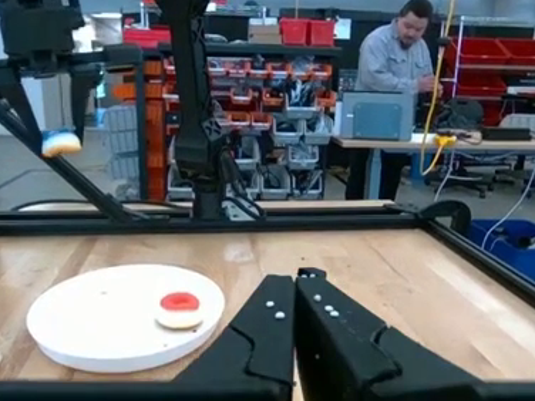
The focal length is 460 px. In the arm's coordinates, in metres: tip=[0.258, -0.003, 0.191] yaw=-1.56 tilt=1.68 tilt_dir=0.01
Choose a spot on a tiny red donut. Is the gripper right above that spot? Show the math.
Tiny red donut: at (179, 302)
Going straight down, the gripper lands: below the image
Error right in the image ≈ -0.079 m
Error up in the image ≈ 0.327 m
Image right, in the arm's axes = (cos(yaw), sin(yaw)) = (cos(-1.56), sin(-1.56)) = (0.011, -1.000)
Image up, in the arm's axes = (-sin(yaw), cos(yaw)) = (1.000, 0.011)
Move = error right × image right + error up × image up = -0.079 × (0.011, -1.000) + 0.327 × (1.000, 0.011) = (0.326, 0.083) m
New position = tip + move = (0.258, -0.003) + (0.326, 0.083) = (0.584, 0.080) m
Length of the move = √(0.326² + 0.083²) = 0.336 m
Lined up (within 0.02 m)? 0.336 ≥ 0.02, so no
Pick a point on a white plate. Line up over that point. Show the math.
White plate: at (94, 327)
Going straight down, the gripper lands: below the image
Error right in the image ≈ -0.160 m
Error up in the image ≈ 0.302 m
Image right, in the arm's axes = (cos(yaw), sin(yaw)) = (cos(-1.56), sin(-1.56)) = (0.011, -1.000)
Image up, in the arm's axes = (-sin(yaw), cos(yaw)) = (1.000, 0.011)
Move = error right × image right + error up × image up = -0.160 × (0.011, -1.000) + 0.302 × (1.000, 0.011) = (0.300, 0.163) m
New position = tip + move = (0.258, -0.003) + (0.300, 0.163) = (0.558, 0.160) m
Length of the move = √(0.300² + 0.163²) = 0.341 m
Lined up before moving (within 0.02 m)? 0.341 ≥ 0.02, so no
